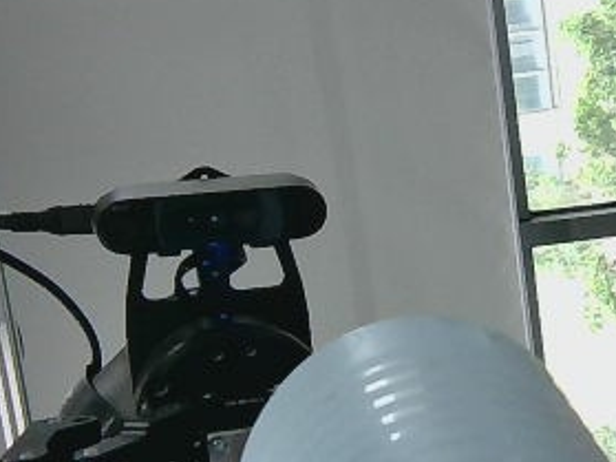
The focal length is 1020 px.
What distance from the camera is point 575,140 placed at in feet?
7.853

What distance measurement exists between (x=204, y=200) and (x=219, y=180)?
0.046 feet

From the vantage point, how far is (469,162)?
228.6 centimetres

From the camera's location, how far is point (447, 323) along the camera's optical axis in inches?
7.17

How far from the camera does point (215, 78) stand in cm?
232.7

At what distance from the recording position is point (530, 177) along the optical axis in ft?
7.931

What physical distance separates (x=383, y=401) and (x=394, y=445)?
13mm

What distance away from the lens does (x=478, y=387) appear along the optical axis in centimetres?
16.1

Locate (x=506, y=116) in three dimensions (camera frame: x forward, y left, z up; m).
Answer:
(2.271, -0.446, 0.259)

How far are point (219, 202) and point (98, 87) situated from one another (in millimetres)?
2030

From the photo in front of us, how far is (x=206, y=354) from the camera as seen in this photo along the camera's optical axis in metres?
0.377

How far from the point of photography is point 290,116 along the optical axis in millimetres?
2319

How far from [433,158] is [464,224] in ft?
0.545

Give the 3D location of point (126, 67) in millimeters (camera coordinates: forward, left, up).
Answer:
(2348, 397, 361)

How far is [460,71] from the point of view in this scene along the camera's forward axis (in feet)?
7.431

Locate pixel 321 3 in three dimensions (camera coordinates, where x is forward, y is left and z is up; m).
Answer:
(2.279, -0.032, 0.499)
